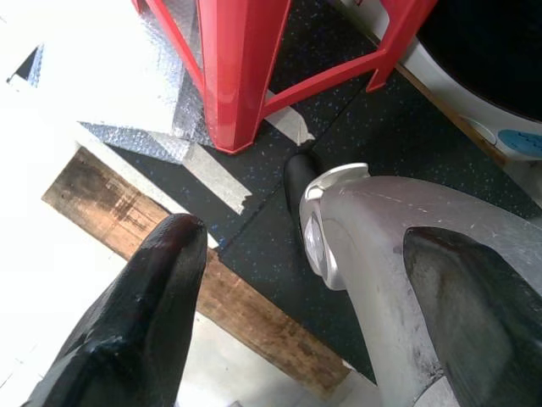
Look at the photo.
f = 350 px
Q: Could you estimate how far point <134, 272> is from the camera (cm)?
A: Close to 6.8 cm.
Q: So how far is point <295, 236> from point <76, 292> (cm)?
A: I'd say 47.7 cm.
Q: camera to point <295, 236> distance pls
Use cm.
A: The depth is 63.9 cm.
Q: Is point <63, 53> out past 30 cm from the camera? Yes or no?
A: Yes
